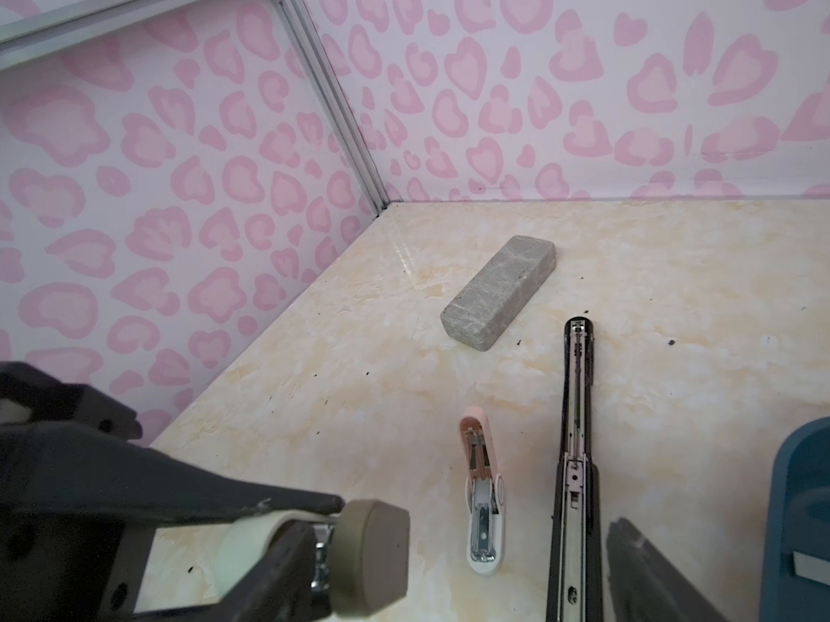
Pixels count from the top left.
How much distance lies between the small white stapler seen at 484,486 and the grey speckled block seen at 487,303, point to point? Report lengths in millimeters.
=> 191 millimeters
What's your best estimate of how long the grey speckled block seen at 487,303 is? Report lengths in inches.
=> 6.4 inches
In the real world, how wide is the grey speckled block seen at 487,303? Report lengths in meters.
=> 0.069 meters
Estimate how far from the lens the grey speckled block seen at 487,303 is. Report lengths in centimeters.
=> 42.0 centimeters
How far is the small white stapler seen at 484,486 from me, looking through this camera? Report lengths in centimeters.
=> 29.9 centimeters
